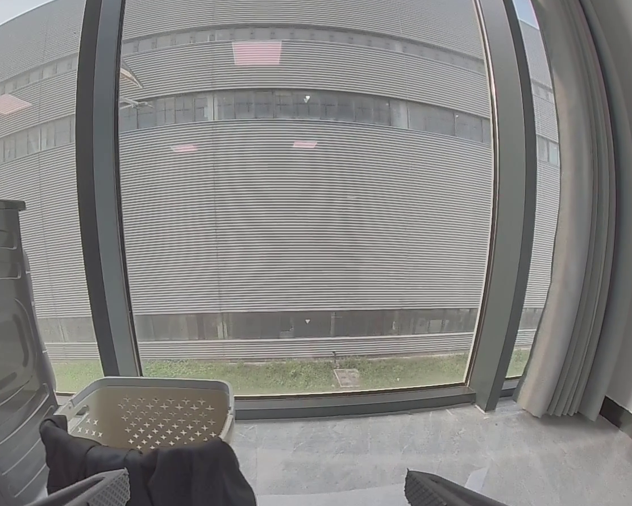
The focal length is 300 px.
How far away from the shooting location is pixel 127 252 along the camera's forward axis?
915mm

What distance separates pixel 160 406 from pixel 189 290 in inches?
18.09

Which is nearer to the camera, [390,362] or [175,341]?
[175,341]

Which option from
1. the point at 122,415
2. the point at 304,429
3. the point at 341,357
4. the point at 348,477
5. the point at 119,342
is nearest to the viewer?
the point at 122,415

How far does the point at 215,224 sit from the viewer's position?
97.1cm

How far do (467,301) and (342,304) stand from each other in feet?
1.789

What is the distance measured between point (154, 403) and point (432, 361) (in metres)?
1.084

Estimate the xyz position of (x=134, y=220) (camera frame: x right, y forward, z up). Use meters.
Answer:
(-0.610, 0.914, 0.136)

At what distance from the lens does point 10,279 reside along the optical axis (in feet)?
1.710

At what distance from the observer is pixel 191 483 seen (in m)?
0.348

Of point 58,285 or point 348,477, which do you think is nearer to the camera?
point 348,477

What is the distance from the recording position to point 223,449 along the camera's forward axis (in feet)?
1.258

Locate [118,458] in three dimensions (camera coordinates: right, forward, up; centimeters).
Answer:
(-32.1, 33.7, -32.9)

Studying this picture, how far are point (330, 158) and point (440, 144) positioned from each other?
431mm

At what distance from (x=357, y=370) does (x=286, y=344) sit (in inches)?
12.24

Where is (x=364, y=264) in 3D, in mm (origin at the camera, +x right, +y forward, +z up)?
(175, 1086, -39)

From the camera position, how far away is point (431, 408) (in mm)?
1098

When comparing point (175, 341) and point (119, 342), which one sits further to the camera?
point (175, 341)

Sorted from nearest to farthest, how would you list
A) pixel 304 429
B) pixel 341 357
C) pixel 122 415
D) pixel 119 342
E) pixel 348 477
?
1. pixel 122 415
2. pixel 348 477
3. pixel 119 342
4. pixel 304 429
5. pixel 341 357

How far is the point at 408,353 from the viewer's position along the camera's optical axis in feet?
3.791

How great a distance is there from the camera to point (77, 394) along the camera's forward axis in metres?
0.471

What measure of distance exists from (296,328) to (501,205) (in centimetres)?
93.9

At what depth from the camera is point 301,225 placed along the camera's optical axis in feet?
3.376
